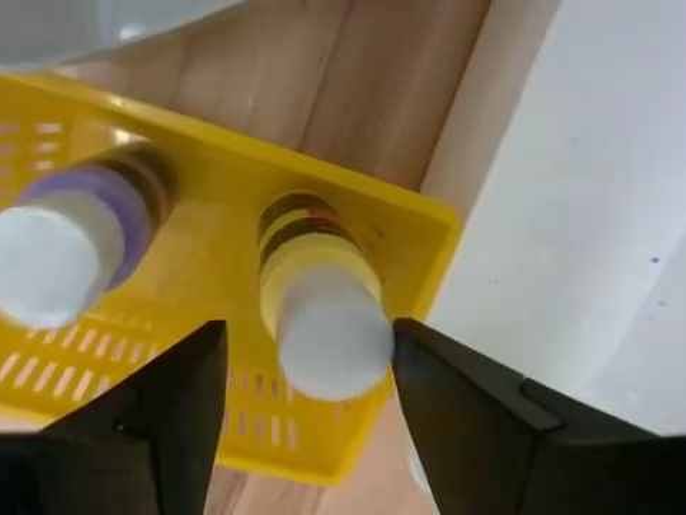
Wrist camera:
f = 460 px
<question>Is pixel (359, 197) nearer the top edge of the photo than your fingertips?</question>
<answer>Yes</answer>
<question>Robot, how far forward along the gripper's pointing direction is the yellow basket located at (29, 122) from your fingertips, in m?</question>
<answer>0.066 meters</answer>
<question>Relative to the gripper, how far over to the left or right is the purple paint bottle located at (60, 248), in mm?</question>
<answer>Left: 53 millimeters</answer>
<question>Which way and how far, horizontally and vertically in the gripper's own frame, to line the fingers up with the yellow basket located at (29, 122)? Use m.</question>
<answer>Left: 0.093 meters and up: 0.047 meters</answer>
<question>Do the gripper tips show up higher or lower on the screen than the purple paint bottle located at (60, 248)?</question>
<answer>Lower</answer>
